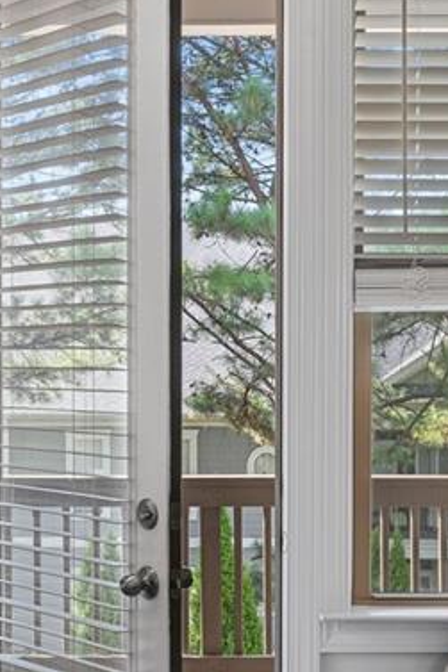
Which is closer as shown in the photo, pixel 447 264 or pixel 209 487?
pixel 447 264

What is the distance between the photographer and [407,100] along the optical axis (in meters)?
3.08

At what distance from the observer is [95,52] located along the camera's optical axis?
267cm

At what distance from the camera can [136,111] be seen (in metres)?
2.57

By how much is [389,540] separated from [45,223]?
1244 millimetres

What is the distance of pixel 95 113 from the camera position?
2.65 meters

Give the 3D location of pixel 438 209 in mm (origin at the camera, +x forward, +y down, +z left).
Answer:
(3093, -308, -523)

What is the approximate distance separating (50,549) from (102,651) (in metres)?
0.27

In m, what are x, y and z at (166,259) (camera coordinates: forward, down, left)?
(2.48, -0.15, 0.11)

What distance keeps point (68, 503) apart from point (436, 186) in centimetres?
120

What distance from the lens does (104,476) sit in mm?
2632

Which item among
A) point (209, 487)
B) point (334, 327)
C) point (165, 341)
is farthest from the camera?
point (209, 487)

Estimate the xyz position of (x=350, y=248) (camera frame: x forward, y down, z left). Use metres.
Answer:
(3.04, -0.21, -0.31)

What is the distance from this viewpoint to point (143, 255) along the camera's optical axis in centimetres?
254

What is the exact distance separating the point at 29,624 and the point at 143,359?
27.6 inches

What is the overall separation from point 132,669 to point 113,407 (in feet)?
1.81

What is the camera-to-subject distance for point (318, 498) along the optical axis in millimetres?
3011

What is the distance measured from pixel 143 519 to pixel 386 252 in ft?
3.28

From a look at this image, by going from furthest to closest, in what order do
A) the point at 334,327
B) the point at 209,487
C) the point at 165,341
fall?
the point at 209,487, the point at 334,327, the point at 165,341

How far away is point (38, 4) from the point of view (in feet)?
9.11

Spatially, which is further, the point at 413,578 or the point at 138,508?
the point at 413,578

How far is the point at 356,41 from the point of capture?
10.1 ft

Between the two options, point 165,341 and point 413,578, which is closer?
point 165,341
